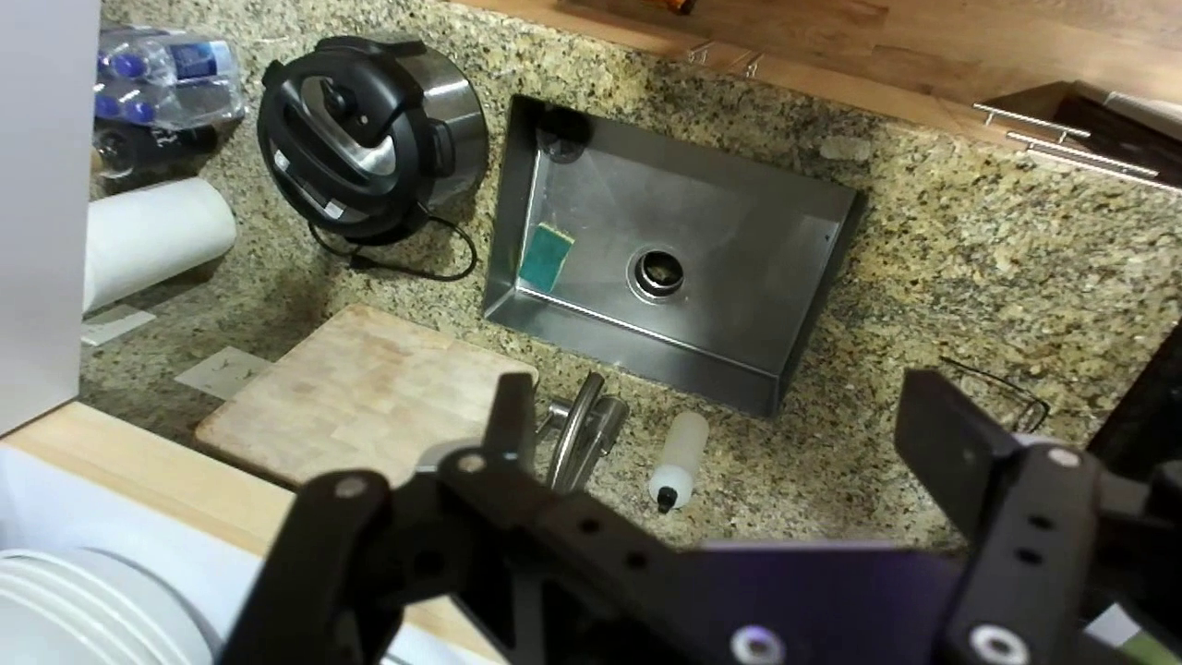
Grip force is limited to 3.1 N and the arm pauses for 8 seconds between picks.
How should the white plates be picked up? Grip them gently by the rim and lift them slowly so they don't chip or slide.
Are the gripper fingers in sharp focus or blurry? Blurry
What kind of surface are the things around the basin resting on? A speckled stone countertop
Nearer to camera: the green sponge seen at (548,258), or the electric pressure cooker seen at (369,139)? the electric pressure cooker
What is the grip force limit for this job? 3.1 N
